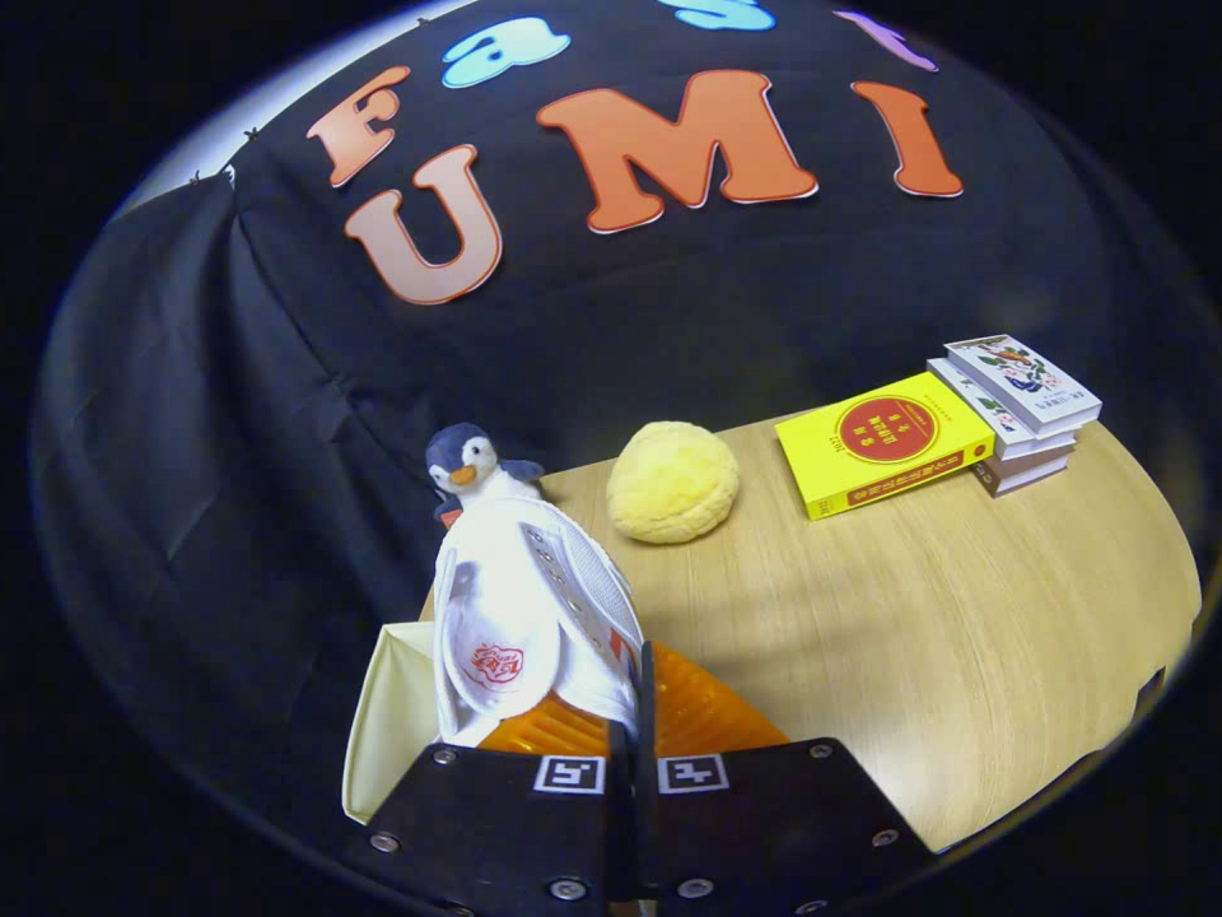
- proximity winner the yellow round plush vs the pale cream panel: pale cream panel
- width of the yellow round plush (centimeters): 15.4
- the yellow book distance from lens (centimeters): 44.2
- depth of the wooden table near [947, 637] (centimeters): 28.0
- the yellow book near [884, 442] ↔ the wooden table distance (centimeters): 27.3
- camera range to the penguin toy (centimeters): 51.5
